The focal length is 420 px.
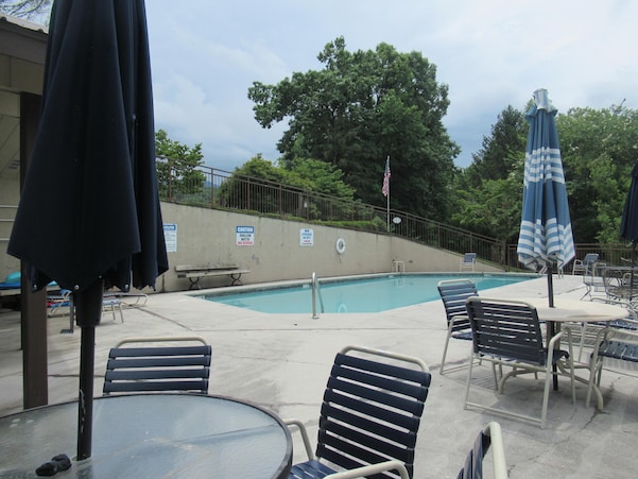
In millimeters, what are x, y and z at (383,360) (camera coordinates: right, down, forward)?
(628, 1172, 4090)

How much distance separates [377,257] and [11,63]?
1636cm

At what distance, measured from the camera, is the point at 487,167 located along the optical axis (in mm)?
35276

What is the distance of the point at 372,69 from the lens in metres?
26.0

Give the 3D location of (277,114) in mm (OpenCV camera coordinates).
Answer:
(-2618, -7930, 26575)

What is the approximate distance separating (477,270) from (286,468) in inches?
732

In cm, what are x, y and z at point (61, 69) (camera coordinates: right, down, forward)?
(-77, -51, 126)

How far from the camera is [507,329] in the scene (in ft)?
9.86

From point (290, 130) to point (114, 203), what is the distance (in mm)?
26465

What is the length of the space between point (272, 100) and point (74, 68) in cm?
2690

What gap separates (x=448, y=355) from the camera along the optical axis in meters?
4.51

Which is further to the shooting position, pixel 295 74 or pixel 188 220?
pixel 295 74

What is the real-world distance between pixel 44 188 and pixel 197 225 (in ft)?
36.7

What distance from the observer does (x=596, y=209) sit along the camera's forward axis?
18.6 m

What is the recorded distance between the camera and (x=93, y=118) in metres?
1.24

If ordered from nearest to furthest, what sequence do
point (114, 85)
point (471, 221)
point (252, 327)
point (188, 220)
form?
point (114, 85)
point (252, 327)
point (188, 220)
point (471, 221)

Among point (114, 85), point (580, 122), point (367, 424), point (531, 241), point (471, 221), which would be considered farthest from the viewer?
point (471, 221)

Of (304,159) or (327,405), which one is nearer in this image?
(327,405)

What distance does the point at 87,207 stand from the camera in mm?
1217

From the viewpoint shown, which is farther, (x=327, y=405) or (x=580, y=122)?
(x=580, y=122)

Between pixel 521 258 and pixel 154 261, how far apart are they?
128 inches

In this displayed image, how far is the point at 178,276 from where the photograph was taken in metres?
11.4

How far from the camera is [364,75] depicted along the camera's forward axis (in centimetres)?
2585
